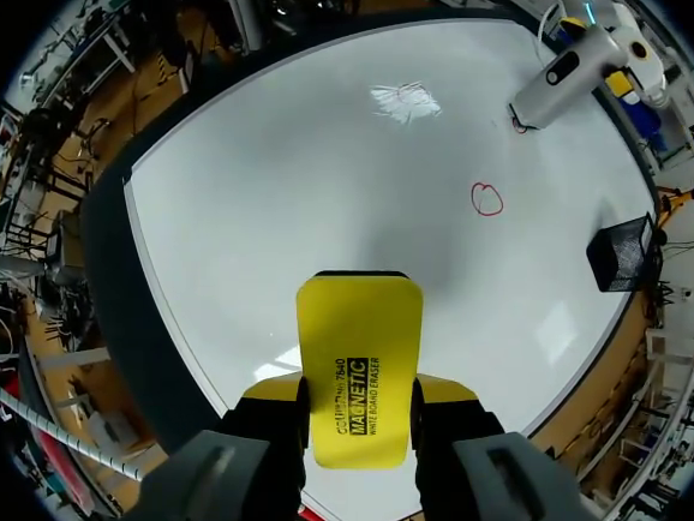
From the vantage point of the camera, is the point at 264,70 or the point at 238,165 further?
the point at 264,70

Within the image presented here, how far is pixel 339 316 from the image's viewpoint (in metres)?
0.090

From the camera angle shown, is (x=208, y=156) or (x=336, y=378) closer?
(x=336, y=378)

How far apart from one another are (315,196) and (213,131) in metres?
0.167

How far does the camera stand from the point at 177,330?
218 mm

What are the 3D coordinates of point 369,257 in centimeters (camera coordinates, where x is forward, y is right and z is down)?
(22.5, 2.0, -0.3)

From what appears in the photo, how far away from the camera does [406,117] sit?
0.245 m

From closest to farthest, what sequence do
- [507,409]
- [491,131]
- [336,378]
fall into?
[336,378]
[507,409]
[491,131]

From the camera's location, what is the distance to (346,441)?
9.1 centimetres

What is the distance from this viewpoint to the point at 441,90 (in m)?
0.251

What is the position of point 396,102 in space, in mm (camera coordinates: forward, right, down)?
(248, 55, -184)

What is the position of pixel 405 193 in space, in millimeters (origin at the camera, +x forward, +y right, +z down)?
(233, 55, -64)

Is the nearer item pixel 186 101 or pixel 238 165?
pixel 238 165

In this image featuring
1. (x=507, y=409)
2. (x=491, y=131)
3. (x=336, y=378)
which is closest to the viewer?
(x=336, y=378)

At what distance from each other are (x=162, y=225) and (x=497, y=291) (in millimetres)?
371

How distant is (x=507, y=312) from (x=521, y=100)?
280 millimetres

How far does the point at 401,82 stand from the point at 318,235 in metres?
0.222

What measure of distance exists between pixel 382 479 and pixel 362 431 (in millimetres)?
193

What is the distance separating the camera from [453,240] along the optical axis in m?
0.226

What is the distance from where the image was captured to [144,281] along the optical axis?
227mm

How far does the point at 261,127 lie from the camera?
24.6 centimetres

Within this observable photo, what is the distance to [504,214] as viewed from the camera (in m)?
0.229

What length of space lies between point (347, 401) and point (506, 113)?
368 mm
